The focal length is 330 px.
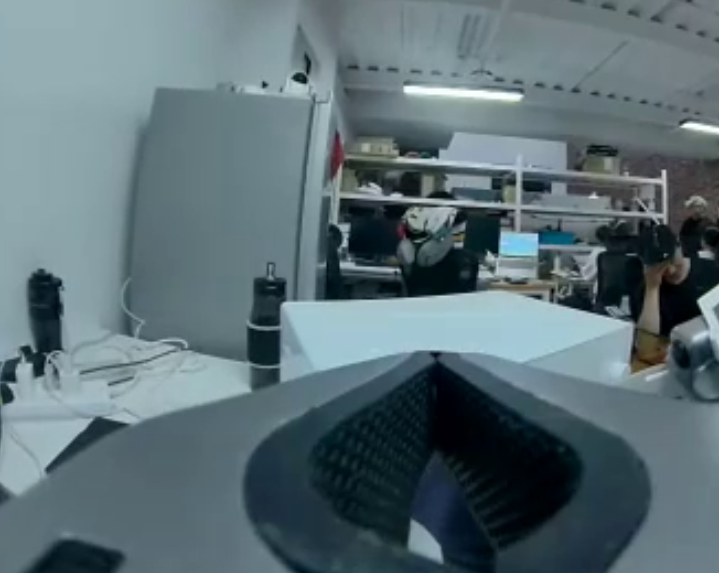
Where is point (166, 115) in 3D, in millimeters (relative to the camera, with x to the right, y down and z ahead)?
(-594, -463, 864)

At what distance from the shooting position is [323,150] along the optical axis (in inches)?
35.17

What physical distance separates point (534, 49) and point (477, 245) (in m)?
2.012

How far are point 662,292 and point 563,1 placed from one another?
84.36 inches

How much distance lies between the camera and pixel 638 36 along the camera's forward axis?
1.464 metres

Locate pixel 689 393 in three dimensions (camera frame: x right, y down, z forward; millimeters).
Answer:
(169, 72, 131)

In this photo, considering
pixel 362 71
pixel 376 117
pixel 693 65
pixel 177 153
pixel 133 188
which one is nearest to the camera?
pixel 177 153

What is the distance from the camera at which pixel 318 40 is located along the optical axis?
67.64 inches

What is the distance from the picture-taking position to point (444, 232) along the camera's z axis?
1.610 m

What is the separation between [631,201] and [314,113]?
14.524ft

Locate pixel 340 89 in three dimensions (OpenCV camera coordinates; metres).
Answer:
(-0.289, -2.210, 3.384)

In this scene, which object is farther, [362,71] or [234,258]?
[362,71]

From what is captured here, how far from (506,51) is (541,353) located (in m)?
3.325

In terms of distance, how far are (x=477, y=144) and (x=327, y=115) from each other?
3463 millimetres

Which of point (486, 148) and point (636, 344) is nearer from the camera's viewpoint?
point (636, 344)

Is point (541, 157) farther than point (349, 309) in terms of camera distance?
Yes

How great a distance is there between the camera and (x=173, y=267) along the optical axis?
949mm

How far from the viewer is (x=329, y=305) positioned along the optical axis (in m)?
0.545

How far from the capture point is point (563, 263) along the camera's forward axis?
3204mm

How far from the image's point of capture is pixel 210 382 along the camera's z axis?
2.617 feet

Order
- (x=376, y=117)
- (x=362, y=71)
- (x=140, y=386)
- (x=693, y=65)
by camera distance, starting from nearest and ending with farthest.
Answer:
(x=140, y=386), (x=693, y=65), (x=362, y=71), (x=376, y=117)

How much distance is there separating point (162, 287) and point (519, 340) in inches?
37.70

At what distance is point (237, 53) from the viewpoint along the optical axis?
1321 millimetres
